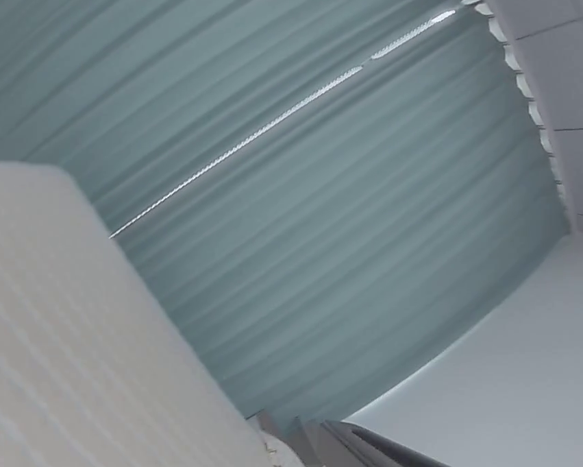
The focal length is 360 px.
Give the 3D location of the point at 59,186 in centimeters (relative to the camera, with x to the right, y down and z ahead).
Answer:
(-78.6, -17.9, 105.0)

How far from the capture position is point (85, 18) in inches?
52.80

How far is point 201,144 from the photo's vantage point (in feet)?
5.271

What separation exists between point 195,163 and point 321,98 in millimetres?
694

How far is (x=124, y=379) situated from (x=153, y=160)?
1.138 metres

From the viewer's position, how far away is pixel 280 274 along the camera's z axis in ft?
5.949

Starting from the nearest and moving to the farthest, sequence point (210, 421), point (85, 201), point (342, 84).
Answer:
point (210, 421)
point (85, 201)
point (342, 84)

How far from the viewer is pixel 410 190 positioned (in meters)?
1.963

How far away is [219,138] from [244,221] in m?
0.406

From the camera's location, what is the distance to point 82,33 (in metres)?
1.350

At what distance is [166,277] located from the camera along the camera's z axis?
163.9 centimetres

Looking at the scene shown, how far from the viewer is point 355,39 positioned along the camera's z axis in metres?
1.767

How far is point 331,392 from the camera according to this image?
2.033 metres

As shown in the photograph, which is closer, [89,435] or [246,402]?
[89,435]

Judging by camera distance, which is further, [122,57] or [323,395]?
[323,395]

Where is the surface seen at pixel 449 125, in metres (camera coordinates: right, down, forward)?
(0.902, -0.589, 2.001)

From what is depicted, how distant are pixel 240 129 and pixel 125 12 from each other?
2.571 ft

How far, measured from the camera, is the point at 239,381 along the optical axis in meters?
1.846

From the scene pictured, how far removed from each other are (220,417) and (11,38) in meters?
1.963

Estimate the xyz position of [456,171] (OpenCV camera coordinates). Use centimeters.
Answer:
(94.2, -34.7, 204.7)

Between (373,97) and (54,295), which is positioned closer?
(54,295)

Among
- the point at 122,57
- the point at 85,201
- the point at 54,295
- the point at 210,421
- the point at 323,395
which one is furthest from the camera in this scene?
the point at 323,395

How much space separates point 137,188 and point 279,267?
0.799 m
